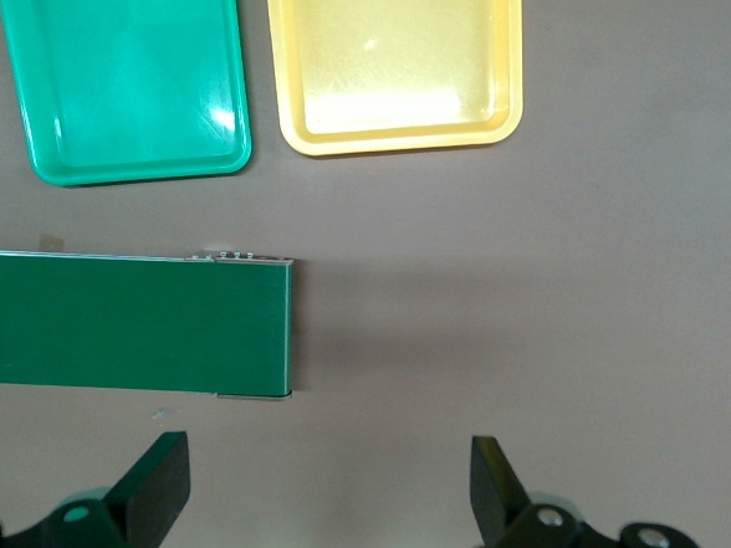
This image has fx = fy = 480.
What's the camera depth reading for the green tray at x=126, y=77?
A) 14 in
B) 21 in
B)
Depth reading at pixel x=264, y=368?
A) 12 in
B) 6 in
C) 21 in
C)
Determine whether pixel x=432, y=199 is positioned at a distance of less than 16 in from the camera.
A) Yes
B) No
B)
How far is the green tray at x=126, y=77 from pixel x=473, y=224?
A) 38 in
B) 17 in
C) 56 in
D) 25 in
B)
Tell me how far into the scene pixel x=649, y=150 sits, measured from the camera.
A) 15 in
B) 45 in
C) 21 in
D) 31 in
C)
